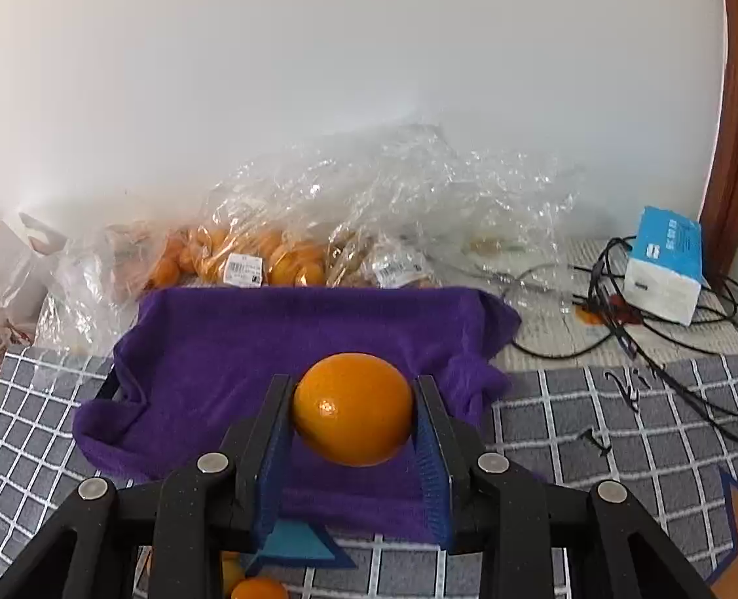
Question: What's the range from the camera to the blue-white box seen at (666, 265) (inches)? No need to be exact. Just the number.
Answer: 13

Question: What's the range from the camera to the purple towel seen at (240, 350) (inches)? No need to be exact. Just the number.
Answer: 15

Question: What's the range from the camera to the spot at pixel (486, 124) (inches)? No need to be exact. Just the number.
Answer: 17

Question: What's the range from the camera to the spot at pixel (221, 29) (inches)? No need to be exact. Just the number.
Answer: 15

Question: What's the range from the camera to the spot at pixel (63, 145) (inches)? No need to be exact. Just the number.
Answer: 19

Question: What's the range from the camera to the spot at pixel (682, 254) (inches)? No need to be exact. Just the number.
Answer: 13

Question: What's the range from the camera to the spot at pixel (165, 260) (inches)? No need to be exact. Just the number.
Answer: 18

